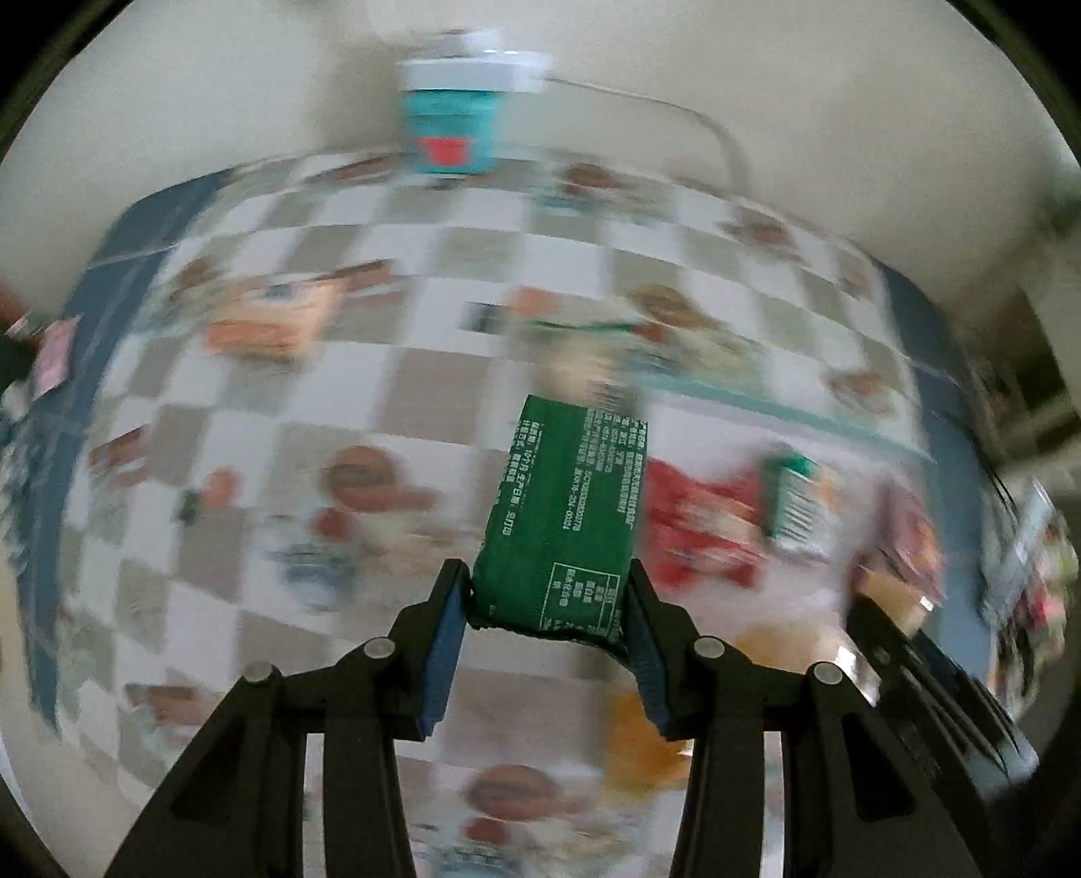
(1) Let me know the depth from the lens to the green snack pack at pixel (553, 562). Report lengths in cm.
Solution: approx. 11.2 cm
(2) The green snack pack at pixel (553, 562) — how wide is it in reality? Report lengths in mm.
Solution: approx. 41 mm
